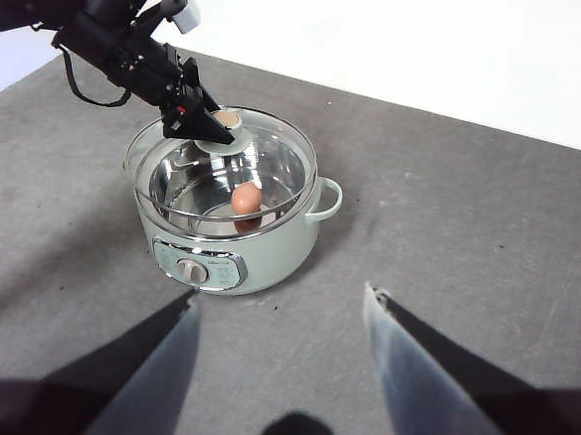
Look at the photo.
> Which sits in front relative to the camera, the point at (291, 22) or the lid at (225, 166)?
the lid at (225, 166)
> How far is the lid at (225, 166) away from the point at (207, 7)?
approximately 0.486 m
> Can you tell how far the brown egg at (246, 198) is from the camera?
approximately 0.621 m
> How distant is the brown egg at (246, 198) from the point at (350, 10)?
approximately 0.438 m
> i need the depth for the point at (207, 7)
approximately 0.953 m
